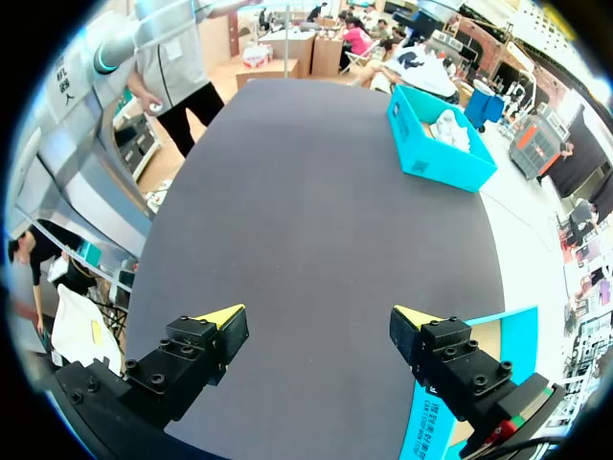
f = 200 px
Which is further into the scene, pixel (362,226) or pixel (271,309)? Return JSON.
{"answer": "pixel (362,226)"}
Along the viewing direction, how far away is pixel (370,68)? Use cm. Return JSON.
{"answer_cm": 150.8}
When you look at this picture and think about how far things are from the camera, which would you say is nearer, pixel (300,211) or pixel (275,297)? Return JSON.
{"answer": "pixel (275,297)"}
